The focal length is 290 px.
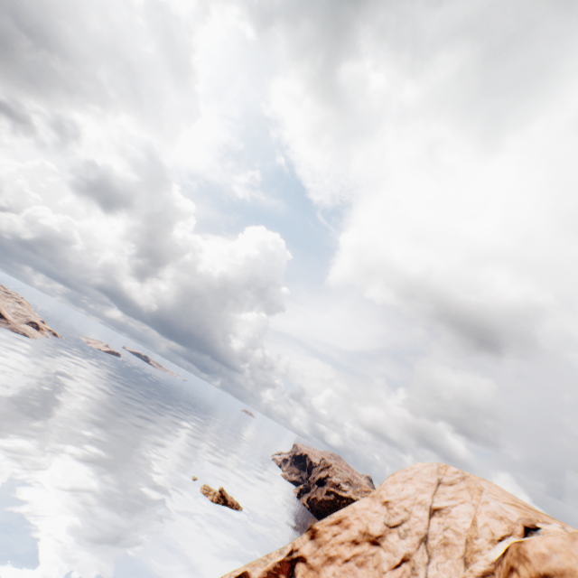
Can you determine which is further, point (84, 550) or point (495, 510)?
point (84, 550)

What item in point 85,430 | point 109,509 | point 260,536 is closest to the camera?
point 109,509

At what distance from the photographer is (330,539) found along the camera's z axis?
4034 centimetres

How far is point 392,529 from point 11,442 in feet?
186

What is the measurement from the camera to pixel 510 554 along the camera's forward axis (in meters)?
10.4

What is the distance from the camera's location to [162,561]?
37469mm

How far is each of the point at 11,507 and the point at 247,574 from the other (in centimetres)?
2886

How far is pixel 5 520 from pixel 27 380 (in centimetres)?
5298

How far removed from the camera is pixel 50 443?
163ft

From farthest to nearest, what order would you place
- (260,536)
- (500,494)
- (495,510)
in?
(260,536) > (500,494) > (495,510)

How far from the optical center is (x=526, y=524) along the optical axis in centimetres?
2564

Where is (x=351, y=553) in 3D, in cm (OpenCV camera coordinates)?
(810, 3408, 3728)

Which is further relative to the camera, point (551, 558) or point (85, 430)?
point (85, 430)

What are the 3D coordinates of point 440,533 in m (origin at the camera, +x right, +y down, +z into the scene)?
(17.11, 27.63, 32.69)

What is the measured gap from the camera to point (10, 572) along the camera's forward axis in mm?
26203

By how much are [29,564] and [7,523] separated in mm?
6055

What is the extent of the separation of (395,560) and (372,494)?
1111 cm

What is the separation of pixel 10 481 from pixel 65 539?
451 inches

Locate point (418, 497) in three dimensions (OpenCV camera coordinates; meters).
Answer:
(17.31, 27.80, 38.59)

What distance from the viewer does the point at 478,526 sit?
28406mm

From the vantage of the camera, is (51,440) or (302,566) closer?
(302,566)

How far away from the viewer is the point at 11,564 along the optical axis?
2695cm

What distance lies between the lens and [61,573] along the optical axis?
2861cm
